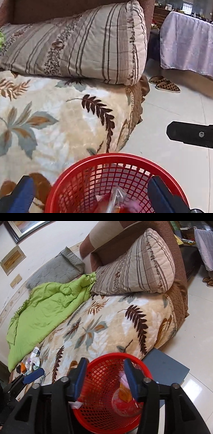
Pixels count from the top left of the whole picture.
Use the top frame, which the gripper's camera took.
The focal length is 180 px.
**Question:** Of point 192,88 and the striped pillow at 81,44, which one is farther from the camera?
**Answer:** point 192,88

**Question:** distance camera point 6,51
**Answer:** approximately 0.596 meters

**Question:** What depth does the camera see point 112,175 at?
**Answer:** approximately 0.304 meters

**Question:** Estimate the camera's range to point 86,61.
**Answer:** approximately 0.504 meters

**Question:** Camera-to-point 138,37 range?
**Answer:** approximately 0.507 meters

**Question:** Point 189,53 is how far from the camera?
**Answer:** approximately 1.617 meters

